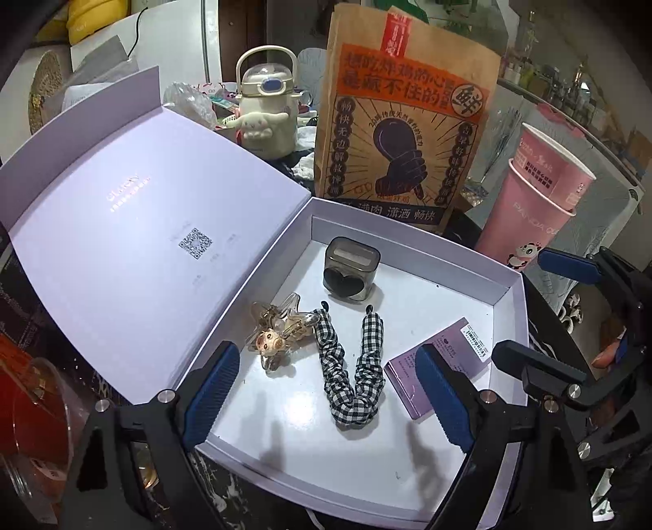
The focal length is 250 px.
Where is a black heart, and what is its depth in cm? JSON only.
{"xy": [351, 274], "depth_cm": 20.0}
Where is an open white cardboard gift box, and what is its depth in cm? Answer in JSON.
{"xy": [411, 238], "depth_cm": 21.8}
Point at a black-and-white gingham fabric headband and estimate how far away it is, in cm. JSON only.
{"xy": [370, 375], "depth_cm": 16.2}
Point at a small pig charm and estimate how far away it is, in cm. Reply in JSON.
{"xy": [277, 330], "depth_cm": 17.5}
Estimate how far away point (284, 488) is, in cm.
10.3
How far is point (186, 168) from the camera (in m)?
0.18
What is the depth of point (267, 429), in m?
0.15
